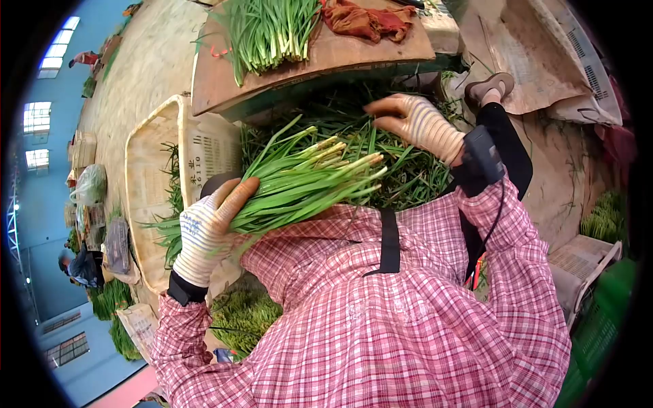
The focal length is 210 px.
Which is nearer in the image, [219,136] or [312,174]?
[312,174]

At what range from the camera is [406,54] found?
0.27 meters

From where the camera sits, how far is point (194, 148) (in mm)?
505

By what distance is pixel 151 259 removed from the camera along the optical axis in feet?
2.10

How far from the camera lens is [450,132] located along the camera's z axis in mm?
235

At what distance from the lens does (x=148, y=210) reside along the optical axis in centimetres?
68.8

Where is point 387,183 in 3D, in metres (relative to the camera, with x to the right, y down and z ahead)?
(0.164, -0.068, 0.530)

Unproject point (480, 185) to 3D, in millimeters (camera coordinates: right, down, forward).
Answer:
(207, -32, 221)

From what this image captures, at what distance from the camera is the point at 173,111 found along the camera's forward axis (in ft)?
1.68

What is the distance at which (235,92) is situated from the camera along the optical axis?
34.6 cm

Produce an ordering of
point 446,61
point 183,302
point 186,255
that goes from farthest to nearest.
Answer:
1. point 446,61
2. point 186,255
3. point 183,302

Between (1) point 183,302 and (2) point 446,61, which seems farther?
(2) point 446,61

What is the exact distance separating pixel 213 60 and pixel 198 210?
1.283 ft

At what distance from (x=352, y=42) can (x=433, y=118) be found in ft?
0.68

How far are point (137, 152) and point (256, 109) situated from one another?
63.0cm

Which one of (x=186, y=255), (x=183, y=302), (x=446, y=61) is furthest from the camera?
(x=446, y=61)

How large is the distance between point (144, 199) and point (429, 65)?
1140 mm

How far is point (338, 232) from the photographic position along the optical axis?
39.4 centimetres

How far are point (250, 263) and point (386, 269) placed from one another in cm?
27.2

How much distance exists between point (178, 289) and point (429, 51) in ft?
1.83

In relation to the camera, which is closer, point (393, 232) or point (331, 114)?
point (393, 232)

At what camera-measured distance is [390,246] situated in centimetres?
33.2

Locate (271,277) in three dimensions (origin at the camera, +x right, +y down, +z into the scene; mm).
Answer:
(-106, 135, 387)
